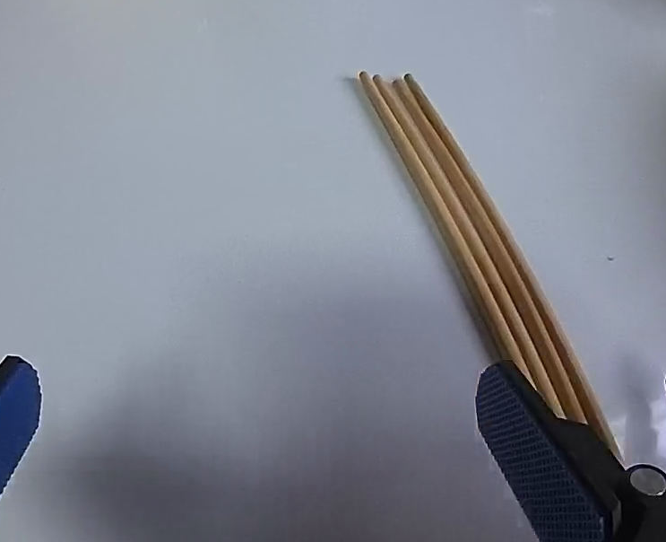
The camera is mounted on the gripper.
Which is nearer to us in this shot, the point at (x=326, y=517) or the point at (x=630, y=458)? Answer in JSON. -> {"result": "point at (x=326, y=517)"}
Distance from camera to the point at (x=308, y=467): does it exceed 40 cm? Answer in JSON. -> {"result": false}
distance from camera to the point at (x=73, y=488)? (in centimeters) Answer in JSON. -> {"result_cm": 15.4}
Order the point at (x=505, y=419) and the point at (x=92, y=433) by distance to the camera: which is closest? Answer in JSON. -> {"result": "point at (x=505, y=419)"}
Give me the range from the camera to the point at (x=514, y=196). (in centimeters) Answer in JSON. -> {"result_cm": 24.4}
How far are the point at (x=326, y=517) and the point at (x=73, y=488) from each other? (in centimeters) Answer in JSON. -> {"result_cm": 8.2}
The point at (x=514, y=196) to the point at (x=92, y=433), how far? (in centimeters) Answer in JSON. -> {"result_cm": 20.1}
